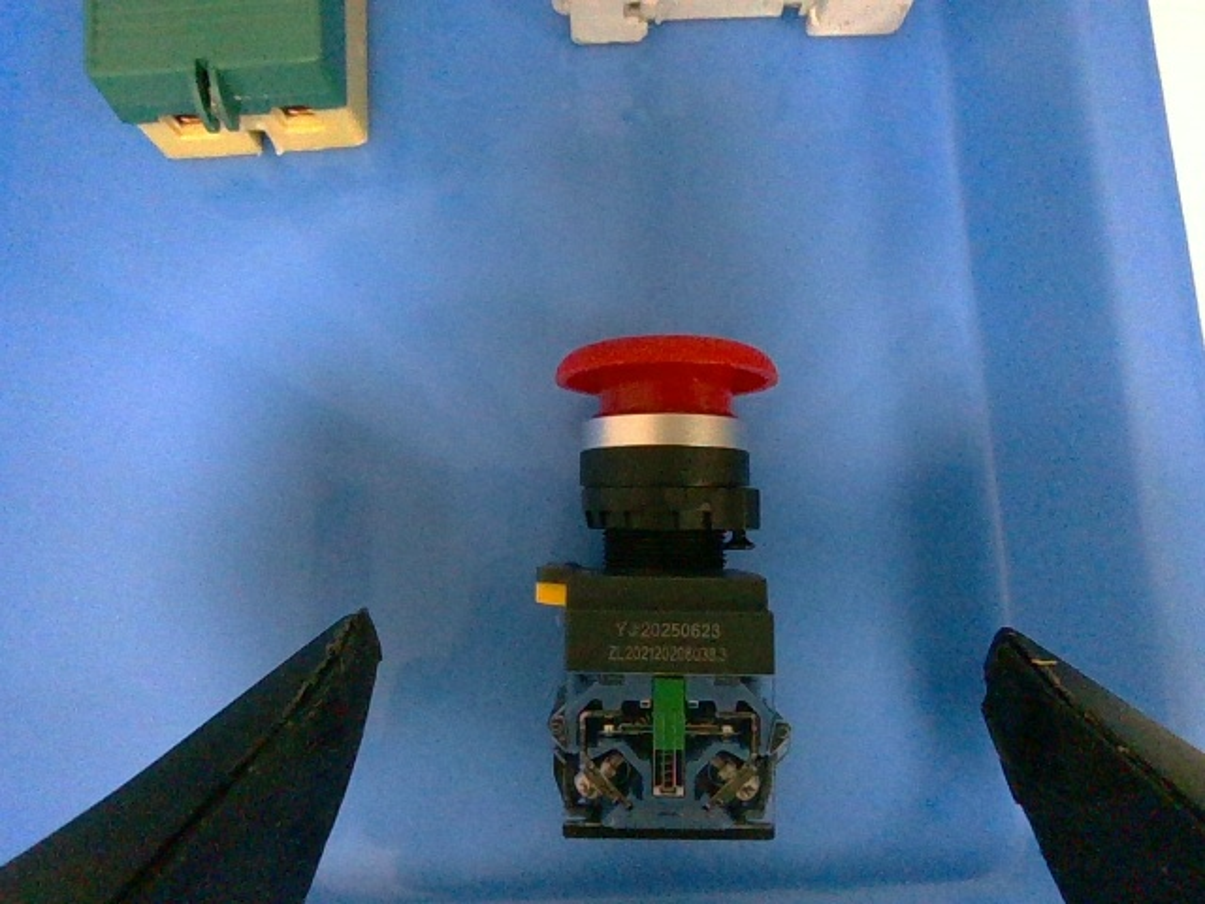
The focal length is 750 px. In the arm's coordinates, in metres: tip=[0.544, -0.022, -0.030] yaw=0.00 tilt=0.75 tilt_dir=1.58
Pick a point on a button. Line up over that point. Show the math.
Button: at (663, 567)
Where the gripper would land: (660, 623)
Gap right in the image ≈ 0.000 m
Gap up in the image ≈ 0.008 m
Image right, in the arm's axes = (cos(yaw), sin(yaw)) = (cos(0.00), sin(0.00)) = (1.000, 0.000)
Image up, in the arm's axes = (-sin(yaw), cos(yaw)) = (0.000, 1.000)
Move = gap right × image right + gap up × image up = 0.000 × (1.000, 0.000) + 0.008 × (0.000, 1.000) = (0.000, 0.008) m
Target = tip + move = (0.544, -0.022) + (0.000, 0.008) = (0.544, -0.014) m
Length of the move = √(0.000² + 0.008²) = 0.008 m
Lined up to begin with (within 0.02 m)? 0.008 < 0.02, so yes
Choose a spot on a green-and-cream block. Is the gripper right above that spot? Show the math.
Green-and-cream block: at (228, 78)
Where the gripper would land: (660, 623)
Gap right in the image ≈ -0.078 m
Gap up in the image ≈ 0.094 m
Image right, in the arm's axes = (cos(yaw), sin(yaw)) = (cos(0.00), sin(0.00)) = (1.000, 0.000)
Image up, in the arm's axes = (-sin(yaw), cos(yaw)) = (0.000, 1.000)
Move = gap right × image right + gap up × image up = -0.078 × (1.000, 0.000) + 0.094 × (0.000, 1.000) = (-0.078, 0.094) m
Target = tip + move = (0.544, -0.022) + (-0.078, 0.094) = (0.466, 0.072) m
Length of the move = √((-0.078)² + 0.094²) = 0.122 m
Lined up (within 0.02 m)? 0.122 ≥ 0.02, so no
